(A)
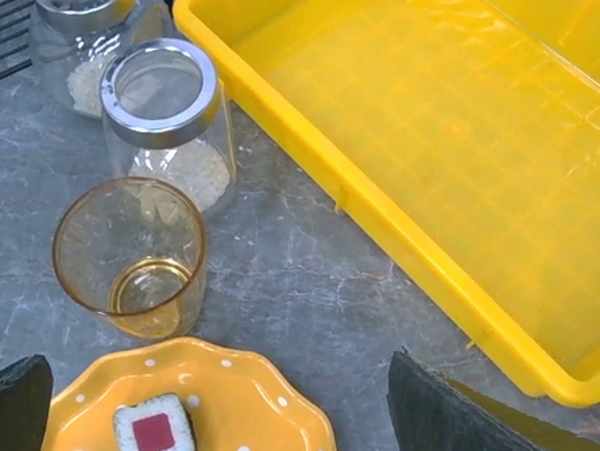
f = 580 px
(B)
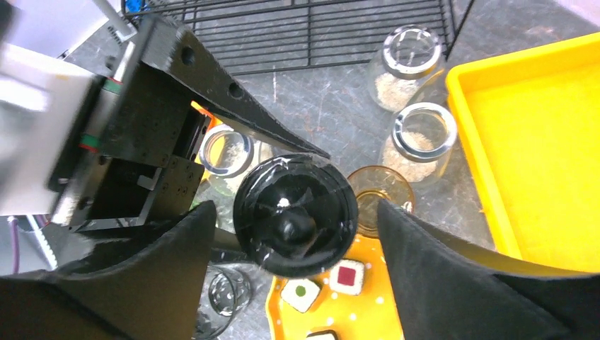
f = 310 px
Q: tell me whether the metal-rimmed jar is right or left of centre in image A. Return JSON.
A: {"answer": "left"}
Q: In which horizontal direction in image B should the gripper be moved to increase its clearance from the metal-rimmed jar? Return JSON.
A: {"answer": "left"}
